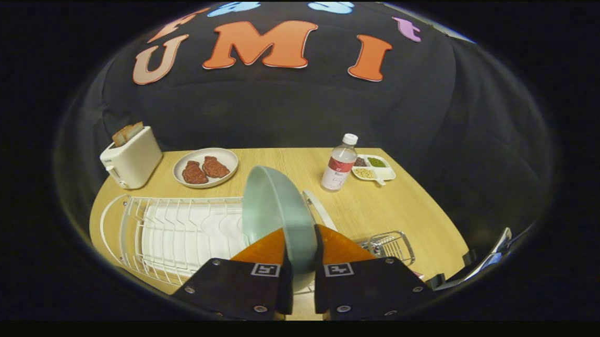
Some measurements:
estimated 3D distance, the dish rack at [180, 232] to the bottle at [339, 164]: 38.8 centimetres
the divided tray at [375, 167] or the bottle at [339, 164] farther away: the divided tray
the spot at [308, 132] vs the dish rack at [180, 232] depth delta: 38.8 centimetres
